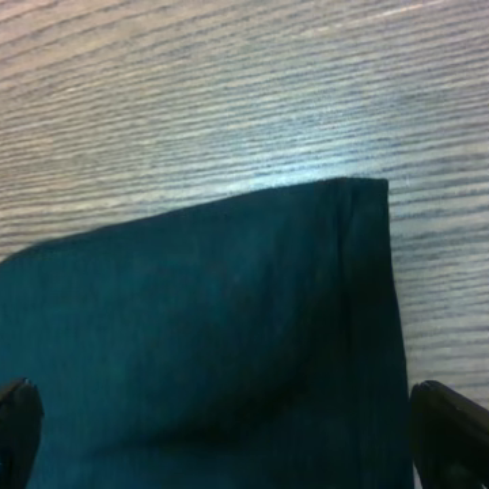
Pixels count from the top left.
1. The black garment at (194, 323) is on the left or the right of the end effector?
Left
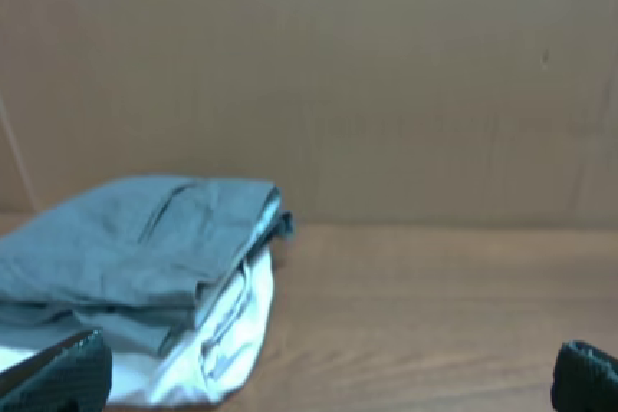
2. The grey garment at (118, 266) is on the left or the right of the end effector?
Left
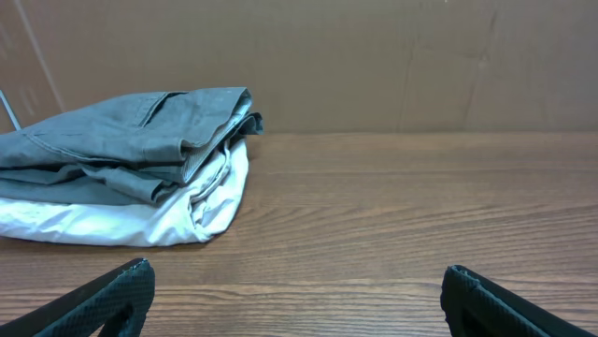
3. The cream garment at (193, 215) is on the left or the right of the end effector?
Left
